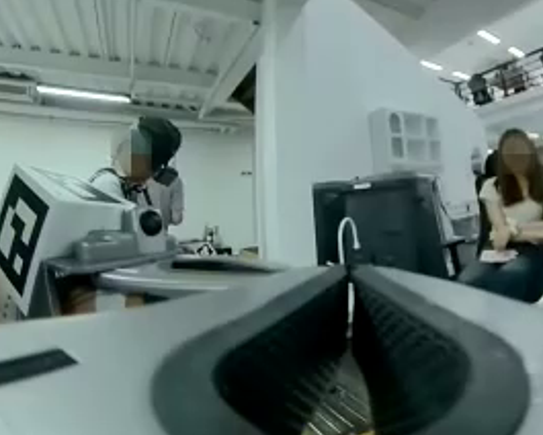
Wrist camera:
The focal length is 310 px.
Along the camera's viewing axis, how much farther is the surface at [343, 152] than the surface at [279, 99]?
1.08 m farther.
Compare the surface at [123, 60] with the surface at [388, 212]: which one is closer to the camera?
The surface at [388, 212] sits closer.
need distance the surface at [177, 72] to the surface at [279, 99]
2.21 m or so.
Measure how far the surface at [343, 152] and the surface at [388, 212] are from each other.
Close to 1.28 m.
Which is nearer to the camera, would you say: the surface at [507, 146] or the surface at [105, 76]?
the surface at [507, 146]
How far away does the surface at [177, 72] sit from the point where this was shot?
I'd say 3.41 m.
